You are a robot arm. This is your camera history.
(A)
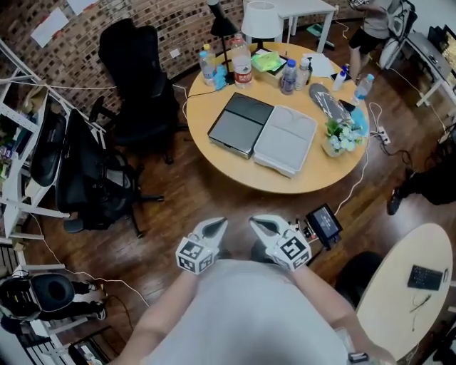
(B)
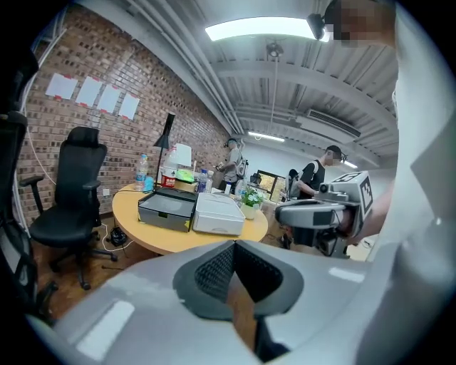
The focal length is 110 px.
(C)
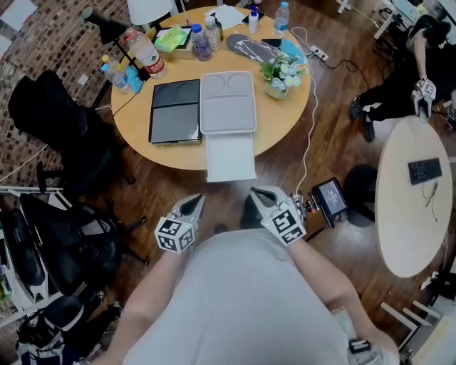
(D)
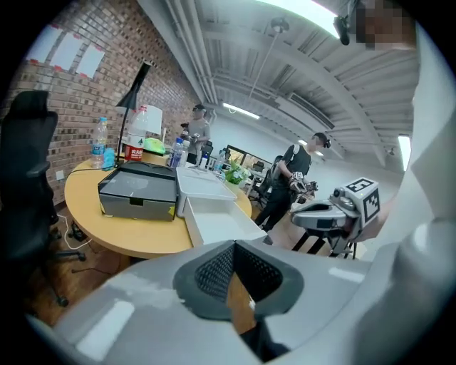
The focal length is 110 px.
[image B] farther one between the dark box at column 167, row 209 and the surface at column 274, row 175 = surface at column 274, row 175
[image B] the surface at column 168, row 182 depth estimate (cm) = 61.1
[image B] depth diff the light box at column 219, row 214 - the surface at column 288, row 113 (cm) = -160.7
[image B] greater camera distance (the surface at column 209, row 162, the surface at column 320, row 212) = surface at column 209, row 162
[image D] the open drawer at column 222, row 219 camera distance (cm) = 33.9
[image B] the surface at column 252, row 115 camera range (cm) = 250.0
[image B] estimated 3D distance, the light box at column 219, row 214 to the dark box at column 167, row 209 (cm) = 18.7
